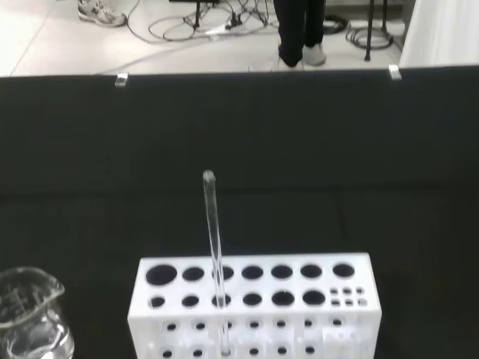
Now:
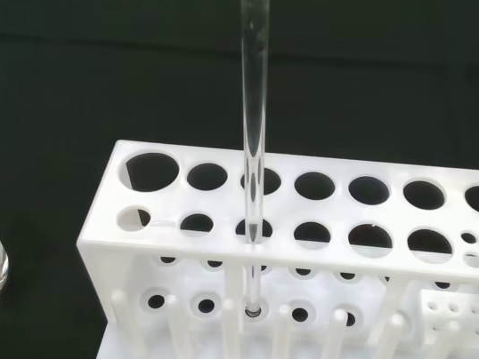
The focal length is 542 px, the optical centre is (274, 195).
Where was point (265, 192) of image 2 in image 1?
[225, 279]
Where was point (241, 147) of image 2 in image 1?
[211, 255]
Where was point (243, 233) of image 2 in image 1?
[215, 303]
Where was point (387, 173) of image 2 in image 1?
[291, 261]
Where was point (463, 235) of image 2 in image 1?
[331, 290]
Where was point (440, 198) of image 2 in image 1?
[319, 272]
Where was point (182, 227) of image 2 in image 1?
[183, 303]
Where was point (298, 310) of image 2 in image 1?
[253, 349]
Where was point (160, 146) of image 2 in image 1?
[165, 259]
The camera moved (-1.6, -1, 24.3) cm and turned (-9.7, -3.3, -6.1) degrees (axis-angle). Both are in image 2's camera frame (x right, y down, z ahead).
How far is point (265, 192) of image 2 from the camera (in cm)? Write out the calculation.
Match in image 1: (225, 279)
Lens distortion: small
Without the rotation = (225, 279) rotated by (9.7, 3.3, 6.1) degrees = (253, 183)
Parallax in x = 253 − 265 = -12 px
Pixels from centre = 253 − 274 = -21 px
Depth = (focal length × move right − pixels from centre × move ahead) / parallax = (542 × (-1.6) − (-21) × 24.3) / (-12) = (-867.2 − (-510.3)) / (-12) = -356.9 / (-12) = 29.7 cm
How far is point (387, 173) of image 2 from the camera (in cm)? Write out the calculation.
Match in image 1: (291, 261)
Lens distortion: small
Without the rotation = (291, 261) rotated by (9.7, 3.3, 6.1) degrees = (320, 172)
Parallax in x = 320 − 387 = -67 px
Pixels from centre = 320 − 274 = 46 px
Depth = (focal length × move right − pixels from centre × move ahead) / parallax = (542 × (-1.6) − 46 × 24.3) / (-67) = (-867.2 − 1117.8) / (-67) = -1985 / (-67) = 29.6 cm
